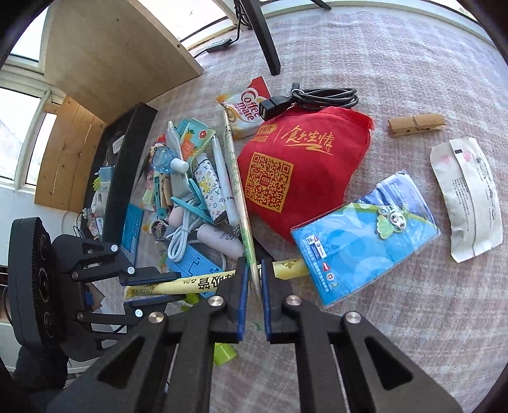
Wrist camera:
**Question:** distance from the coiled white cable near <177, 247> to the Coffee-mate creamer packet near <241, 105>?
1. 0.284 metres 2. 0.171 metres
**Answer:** 2. 0.171 metres

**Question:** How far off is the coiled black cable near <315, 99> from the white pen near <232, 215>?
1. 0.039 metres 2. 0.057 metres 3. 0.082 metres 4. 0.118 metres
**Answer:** 4. 0.118 metres

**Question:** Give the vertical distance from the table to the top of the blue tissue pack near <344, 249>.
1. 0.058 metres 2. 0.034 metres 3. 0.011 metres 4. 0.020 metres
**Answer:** 2. 0.034 metres

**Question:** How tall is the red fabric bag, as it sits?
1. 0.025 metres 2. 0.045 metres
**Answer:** 2. 0.045 metres

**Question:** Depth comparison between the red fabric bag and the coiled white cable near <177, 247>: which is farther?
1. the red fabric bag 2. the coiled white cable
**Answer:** 2. the coiled white cable

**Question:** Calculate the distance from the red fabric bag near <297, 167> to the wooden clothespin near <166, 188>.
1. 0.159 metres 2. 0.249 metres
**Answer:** 1. 0.159 metres

